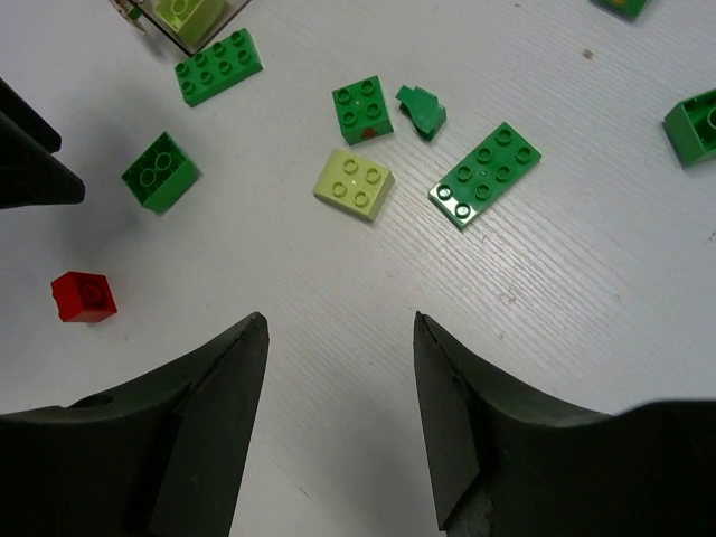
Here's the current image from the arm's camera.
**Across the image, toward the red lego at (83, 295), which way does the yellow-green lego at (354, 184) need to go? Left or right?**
left

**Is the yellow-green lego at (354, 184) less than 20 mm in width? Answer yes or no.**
no

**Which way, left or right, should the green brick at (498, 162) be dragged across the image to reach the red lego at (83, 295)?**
left

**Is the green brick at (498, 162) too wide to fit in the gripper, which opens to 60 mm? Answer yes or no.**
no

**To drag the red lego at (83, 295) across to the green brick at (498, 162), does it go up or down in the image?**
up

